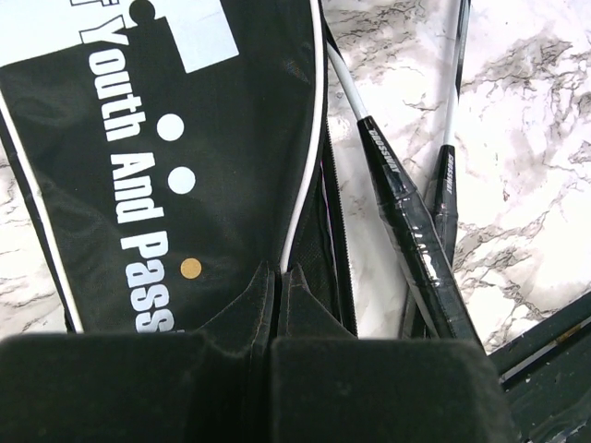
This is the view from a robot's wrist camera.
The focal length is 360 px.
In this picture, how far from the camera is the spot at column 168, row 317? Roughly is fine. ~17 cm
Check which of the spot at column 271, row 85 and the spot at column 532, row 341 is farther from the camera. the spot at column 532, row 341
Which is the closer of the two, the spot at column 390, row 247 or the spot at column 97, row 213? the spot at column 97, row 213
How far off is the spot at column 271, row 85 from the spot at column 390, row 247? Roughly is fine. ~13 cm
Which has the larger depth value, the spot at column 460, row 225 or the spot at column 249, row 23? the spot at column 460, row 225
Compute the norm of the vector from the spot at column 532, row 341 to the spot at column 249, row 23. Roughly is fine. ~31 cm
